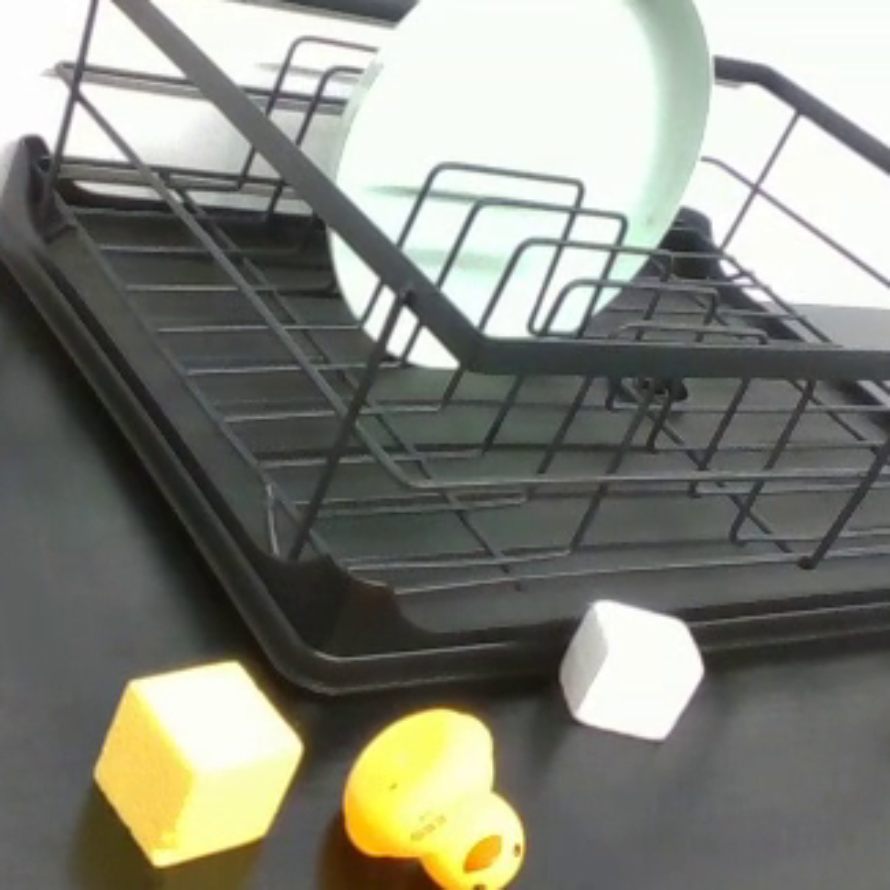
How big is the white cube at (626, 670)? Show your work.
Physical size ≈ 4.4 cm
Endpoints: (568, 654), (695, 689)
Apparent size = sqrt((695 - 568)^2 + (689 - 654)^2) = 132 px
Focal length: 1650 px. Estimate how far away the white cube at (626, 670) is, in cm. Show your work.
Depth = focal length * physical size / apparent size = 1650 * 4.4 / 132 = 55.0 cm
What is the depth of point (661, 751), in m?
0.560
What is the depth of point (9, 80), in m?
0.679
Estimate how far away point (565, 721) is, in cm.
55.5
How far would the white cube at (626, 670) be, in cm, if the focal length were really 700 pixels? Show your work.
Depth = focal length * physical size / apparent size = 700 * 4.4 / 132 = 23.3 cm
